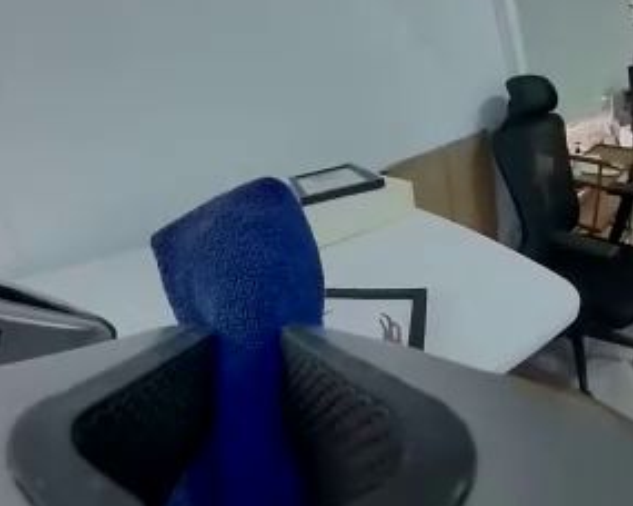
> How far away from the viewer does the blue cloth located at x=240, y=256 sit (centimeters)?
12.1 cm
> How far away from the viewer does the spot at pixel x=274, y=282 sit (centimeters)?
12.0 cm
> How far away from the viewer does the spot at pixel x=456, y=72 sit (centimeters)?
111.3 cm
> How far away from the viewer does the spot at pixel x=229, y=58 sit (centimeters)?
71.8 cm
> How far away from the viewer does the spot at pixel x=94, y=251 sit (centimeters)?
71.7 cm
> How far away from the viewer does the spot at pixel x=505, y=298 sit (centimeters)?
36.1 cm
